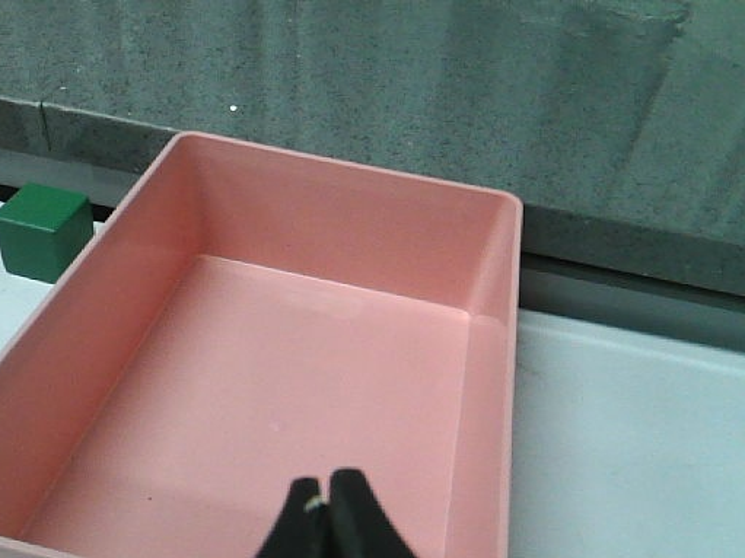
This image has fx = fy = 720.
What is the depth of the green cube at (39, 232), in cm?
53.0
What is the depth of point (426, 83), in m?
0.62
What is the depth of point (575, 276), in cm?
53.4
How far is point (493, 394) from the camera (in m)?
0.39
